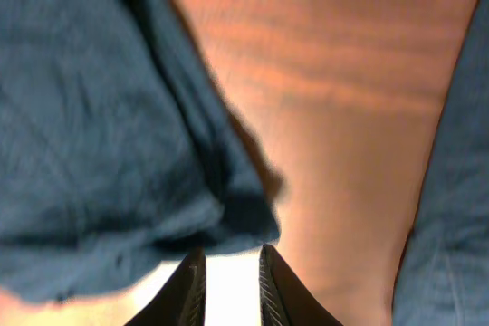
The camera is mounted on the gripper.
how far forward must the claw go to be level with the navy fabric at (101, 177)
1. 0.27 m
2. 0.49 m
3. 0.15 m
3

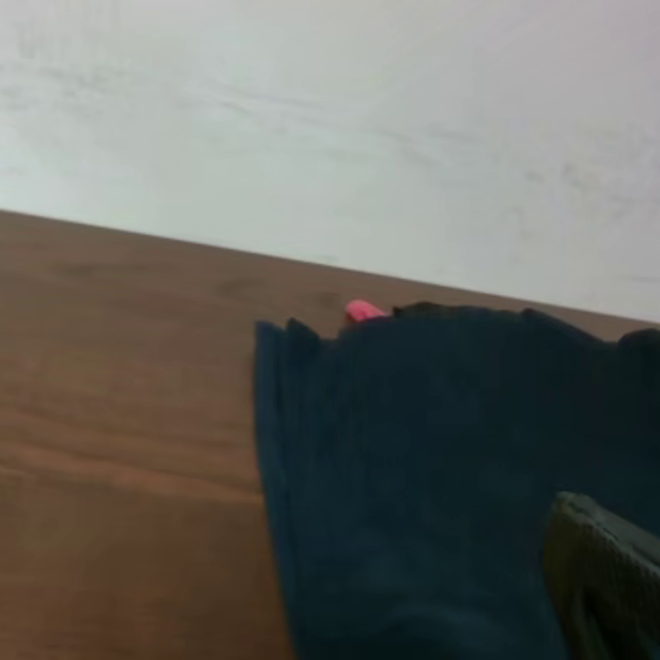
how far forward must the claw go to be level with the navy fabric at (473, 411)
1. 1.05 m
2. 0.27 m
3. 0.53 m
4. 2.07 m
2

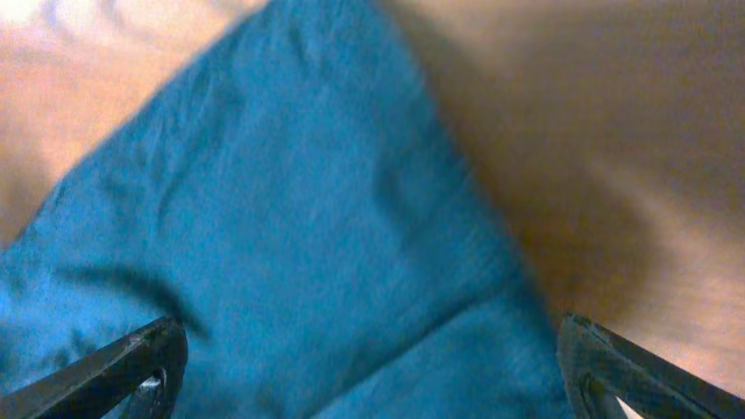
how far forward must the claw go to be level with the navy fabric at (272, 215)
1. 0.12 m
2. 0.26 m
1

